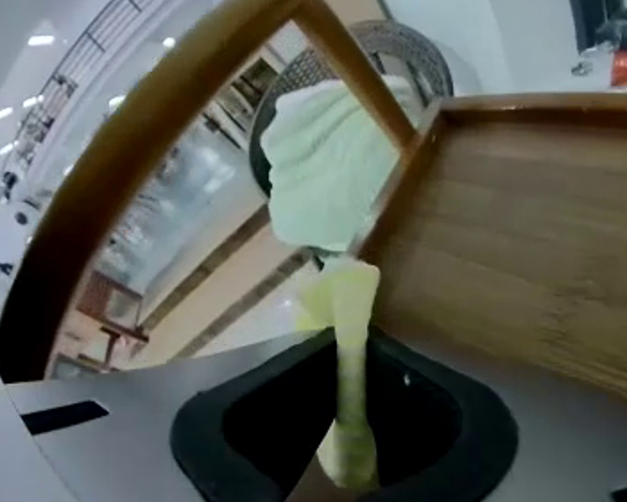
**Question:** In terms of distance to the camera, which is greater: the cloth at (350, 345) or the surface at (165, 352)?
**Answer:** The surface at (165, 352).

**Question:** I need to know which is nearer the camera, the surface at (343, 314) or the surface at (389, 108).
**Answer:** The surface at (343, 314).

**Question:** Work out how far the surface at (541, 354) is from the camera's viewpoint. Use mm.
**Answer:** 78mm.

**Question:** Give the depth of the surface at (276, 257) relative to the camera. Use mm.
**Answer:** 1231mm.

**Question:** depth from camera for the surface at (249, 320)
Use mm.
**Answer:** 1306mm.

